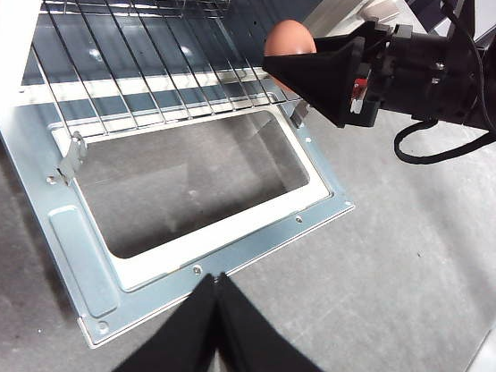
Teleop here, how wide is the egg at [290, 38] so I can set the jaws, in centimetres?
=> Maybe 3.7 centimetres.
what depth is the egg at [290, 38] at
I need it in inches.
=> It's about 13.3 inches away.
